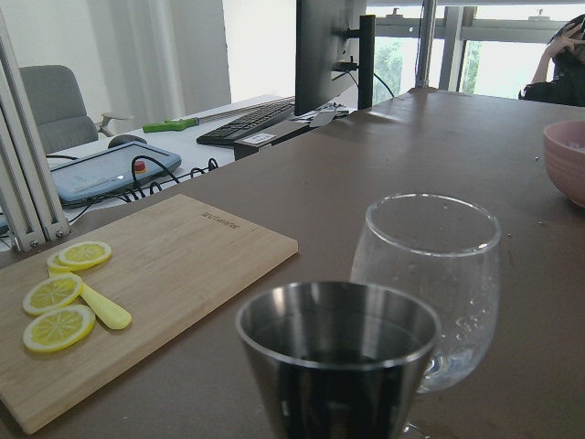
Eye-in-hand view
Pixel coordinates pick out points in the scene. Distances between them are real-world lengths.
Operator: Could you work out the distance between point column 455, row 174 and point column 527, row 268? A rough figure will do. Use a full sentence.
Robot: Point column 455, row 174 and point column 527, row 268 sit about 29 cm from each other.
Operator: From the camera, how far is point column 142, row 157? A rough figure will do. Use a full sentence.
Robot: In this image, the depth of point column 142, row 157 is roughly 101 cm.
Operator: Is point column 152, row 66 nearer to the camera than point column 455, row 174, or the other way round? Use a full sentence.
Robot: Of the two, point column 455, row 174 and point column 152, row 66, the one nearest the camera is point column 455, row 174.
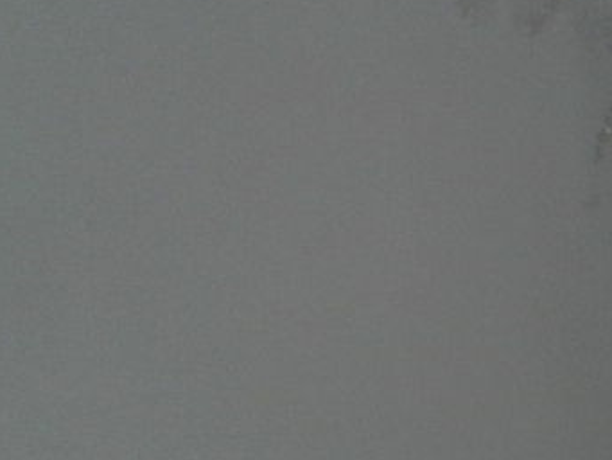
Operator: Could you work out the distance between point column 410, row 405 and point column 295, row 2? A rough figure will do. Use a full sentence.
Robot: Point column 410, row 405 and point column 295, row 2 sit about 17 cm from each other.
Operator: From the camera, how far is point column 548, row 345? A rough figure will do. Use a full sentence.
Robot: In this image, the depth of point column 548, row 345 is roughly 34 cm.
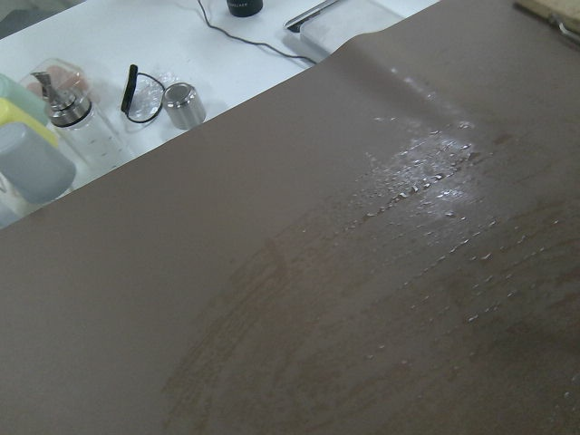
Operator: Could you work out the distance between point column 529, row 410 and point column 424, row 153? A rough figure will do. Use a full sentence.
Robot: Point column 529, row 410 and point column 424, row 153 sit about 26 cm from each other.
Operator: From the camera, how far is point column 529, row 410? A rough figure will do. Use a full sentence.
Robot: In this image, the depth of point column 529, row 410 is roughly 31 cm.
